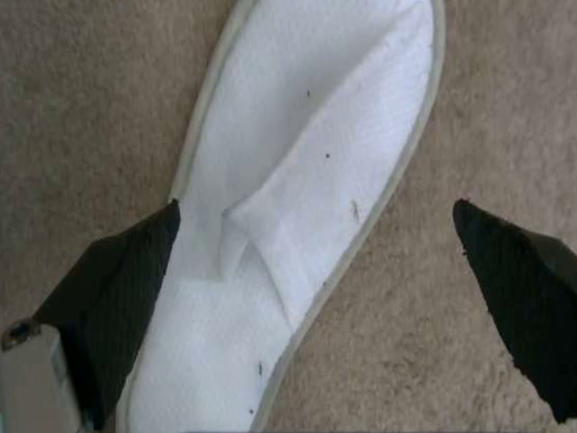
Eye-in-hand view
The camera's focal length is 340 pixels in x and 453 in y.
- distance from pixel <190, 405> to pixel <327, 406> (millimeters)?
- 86 mm
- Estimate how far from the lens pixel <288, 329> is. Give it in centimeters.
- 19.7 cm
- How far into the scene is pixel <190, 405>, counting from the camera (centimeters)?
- 19.8 cm
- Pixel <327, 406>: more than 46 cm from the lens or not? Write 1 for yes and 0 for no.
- 0
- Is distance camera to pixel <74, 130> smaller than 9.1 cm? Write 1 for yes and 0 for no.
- 0
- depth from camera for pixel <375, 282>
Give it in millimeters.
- 209 mm
